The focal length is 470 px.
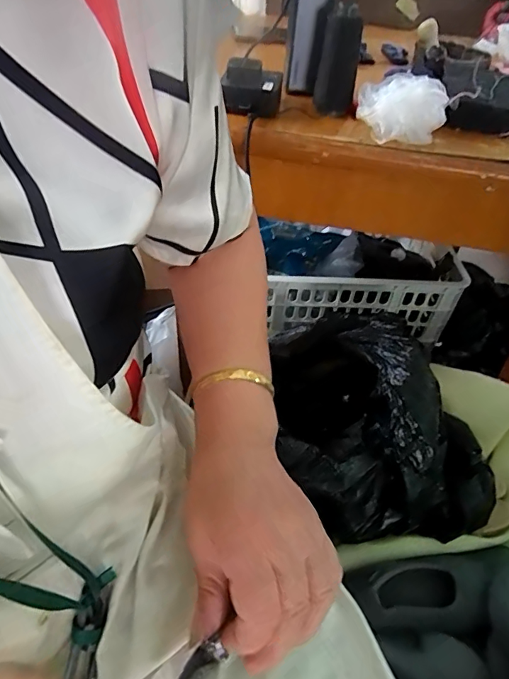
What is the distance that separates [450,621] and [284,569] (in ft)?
1.688

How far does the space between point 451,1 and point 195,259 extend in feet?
3.172

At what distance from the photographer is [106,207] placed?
20.2cm

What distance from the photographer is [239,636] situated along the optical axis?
0.794 feet

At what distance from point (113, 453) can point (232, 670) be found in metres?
0.163

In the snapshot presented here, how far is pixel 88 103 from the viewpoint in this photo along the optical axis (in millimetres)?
187

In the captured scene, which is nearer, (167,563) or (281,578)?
(281,578)

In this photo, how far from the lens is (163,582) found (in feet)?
1.039

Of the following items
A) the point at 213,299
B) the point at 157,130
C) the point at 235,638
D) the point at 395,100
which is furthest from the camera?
the point at 395,100

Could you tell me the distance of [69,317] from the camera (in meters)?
0.207

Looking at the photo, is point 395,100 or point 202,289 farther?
point 395,100

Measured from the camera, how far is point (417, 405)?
611 mm

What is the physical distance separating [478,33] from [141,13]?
97.3cm

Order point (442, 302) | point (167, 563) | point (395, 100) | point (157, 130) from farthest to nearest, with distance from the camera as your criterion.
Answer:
point (442, 302), point (395, 100), point (167, 563), point (157, 130)

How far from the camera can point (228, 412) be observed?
1.007 feet

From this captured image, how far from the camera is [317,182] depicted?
57.6 cm

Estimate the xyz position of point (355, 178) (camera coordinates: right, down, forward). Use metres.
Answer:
(0.118, -0.187, 0.542)

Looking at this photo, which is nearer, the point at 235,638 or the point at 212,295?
the point at 235,638

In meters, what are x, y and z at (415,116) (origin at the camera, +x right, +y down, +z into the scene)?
(0.181, -0.251, 0.523)

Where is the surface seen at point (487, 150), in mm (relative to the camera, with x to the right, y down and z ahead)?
(273, -222, 545)

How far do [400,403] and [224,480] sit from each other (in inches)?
16.35

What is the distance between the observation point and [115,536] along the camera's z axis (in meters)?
0.328

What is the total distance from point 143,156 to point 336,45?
1.496ft
